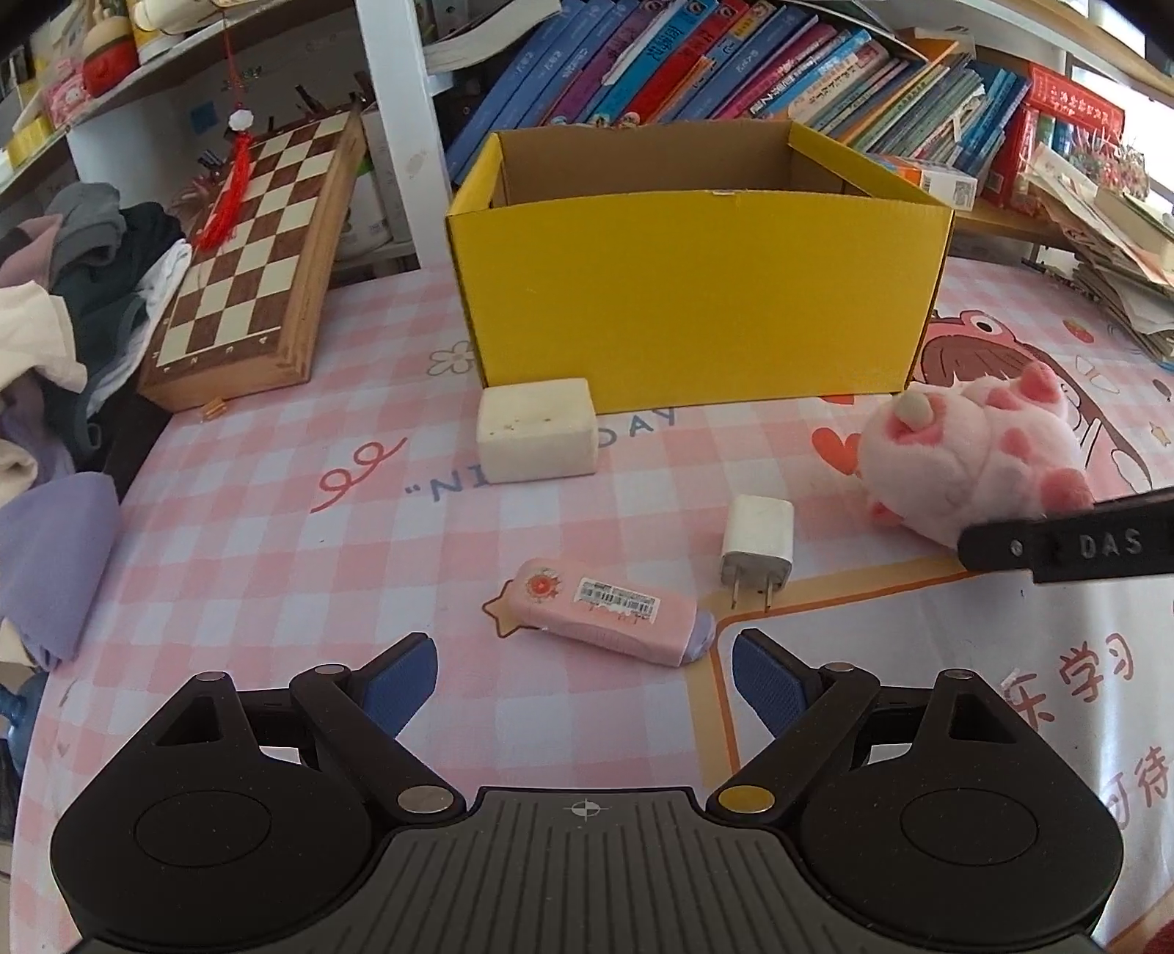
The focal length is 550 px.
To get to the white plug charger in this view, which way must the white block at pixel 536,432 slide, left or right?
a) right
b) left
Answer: a)
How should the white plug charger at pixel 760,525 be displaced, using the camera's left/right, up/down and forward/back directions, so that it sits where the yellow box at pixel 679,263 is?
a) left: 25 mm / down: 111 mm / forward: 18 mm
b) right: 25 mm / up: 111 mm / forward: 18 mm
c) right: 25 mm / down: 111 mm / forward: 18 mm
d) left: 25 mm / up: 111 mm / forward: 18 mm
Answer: d)
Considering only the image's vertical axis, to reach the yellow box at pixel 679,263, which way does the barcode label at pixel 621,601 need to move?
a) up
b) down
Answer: a)
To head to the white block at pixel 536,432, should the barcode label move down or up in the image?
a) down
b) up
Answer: b)
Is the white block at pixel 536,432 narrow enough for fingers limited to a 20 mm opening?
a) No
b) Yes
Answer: a)
